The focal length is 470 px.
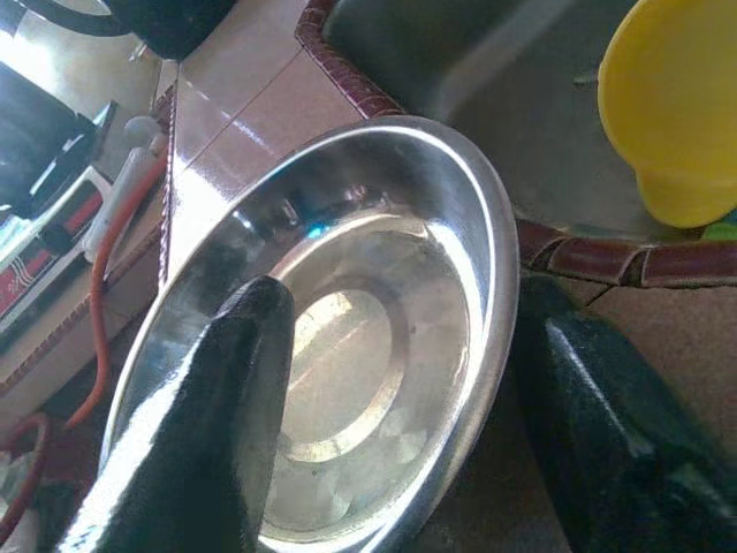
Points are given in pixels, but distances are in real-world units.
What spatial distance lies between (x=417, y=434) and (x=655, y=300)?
62 mm

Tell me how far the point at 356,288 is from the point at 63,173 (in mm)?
820

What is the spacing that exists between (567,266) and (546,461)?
2.10 inches

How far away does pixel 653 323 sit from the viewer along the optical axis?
0.09m

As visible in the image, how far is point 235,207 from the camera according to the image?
0.559ft

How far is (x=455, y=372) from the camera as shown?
0.12 metres

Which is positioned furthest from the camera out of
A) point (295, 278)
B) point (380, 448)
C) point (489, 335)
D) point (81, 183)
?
point (81, 183)

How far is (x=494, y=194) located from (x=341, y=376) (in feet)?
0.24

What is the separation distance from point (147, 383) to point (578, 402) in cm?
15.0

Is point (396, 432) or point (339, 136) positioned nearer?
point (396, 432)

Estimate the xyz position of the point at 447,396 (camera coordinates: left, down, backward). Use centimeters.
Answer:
(-1.9, 3.2, -11.5)

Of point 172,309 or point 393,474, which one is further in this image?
point 172,309

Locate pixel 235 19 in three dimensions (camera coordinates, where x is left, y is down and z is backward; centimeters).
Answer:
(14.6, -27.0, -49.7)

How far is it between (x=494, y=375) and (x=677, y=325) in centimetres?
3.7

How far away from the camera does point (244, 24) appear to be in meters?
0.45

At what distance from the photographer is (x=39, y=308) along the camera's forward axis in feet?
2.47

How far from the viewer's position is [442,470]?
0.225ft

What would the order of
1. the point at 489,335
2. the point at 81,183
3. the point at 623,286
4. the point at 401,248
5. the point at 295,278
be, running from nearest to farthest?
the point at 489,335
the point at 623,286
the point at 401,248
the point at 295,278
the point at 81,183

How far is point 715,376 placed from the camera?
0.07 meters

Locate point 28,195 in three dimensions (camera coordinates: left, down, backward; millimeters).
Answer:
(567, -122, -759)

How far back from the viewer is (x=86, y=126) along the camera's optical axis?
2.654ft

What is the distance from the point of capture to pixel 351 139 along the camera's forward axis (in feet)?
0.49

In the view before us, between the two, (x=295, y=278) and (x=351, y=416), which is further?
(x=295, y=278)
